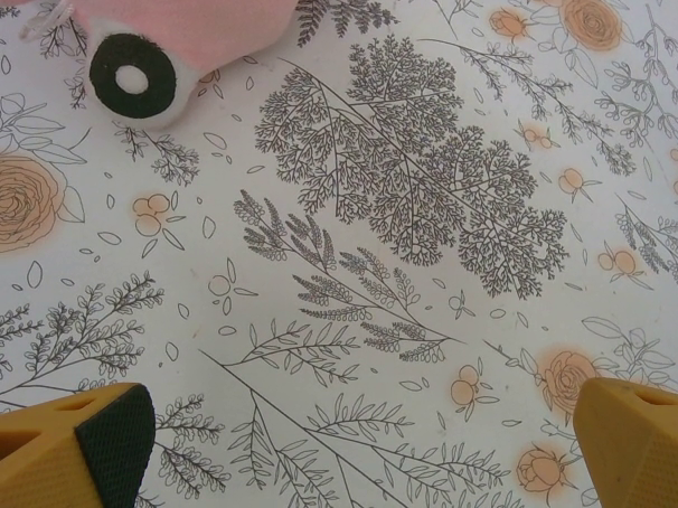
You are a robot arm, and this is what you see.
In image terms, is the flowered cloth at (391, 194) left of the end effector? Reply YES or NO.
NO
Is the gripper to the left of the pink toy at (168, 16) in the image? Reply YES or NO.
NO
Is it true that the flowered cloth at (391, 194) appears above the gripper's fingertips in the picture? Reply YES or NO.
YES
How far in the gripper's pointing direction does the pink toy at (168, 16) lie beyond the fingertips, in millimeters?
around 92 millimeters
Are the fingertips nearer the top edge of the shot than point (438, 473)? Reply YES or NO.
YES
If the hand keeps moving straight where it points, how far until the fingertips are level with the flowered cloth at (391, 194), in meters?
around 0.119 meters
